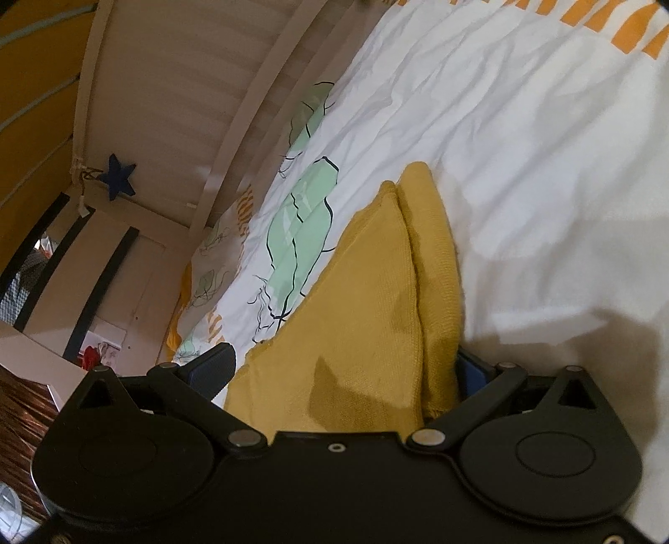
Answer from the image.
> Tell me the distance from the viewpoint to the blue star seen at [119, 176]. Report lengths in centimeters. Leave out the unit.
114.1
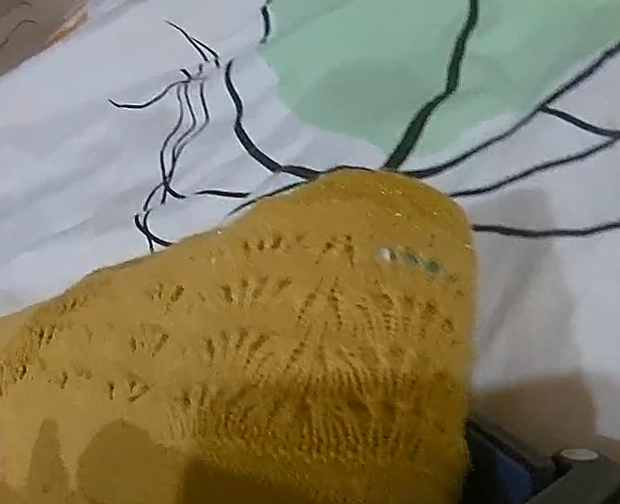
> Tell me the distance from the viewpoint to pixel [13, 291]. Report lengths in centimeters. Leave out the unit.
29.5
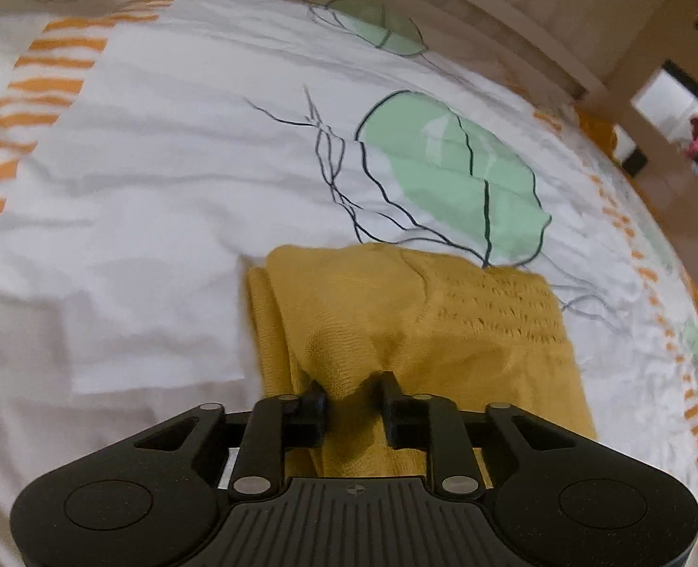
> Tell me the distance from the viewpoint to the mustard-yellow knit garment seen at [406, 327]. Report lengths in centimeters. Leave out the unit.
15.7
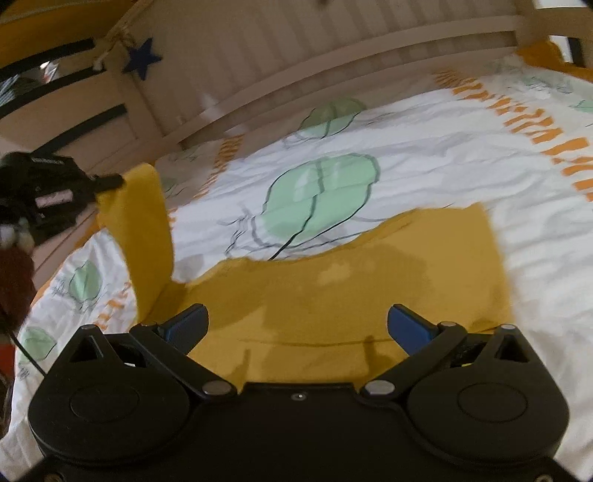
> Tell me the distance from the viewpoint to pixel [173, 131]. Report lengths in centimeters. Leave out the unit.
122.2
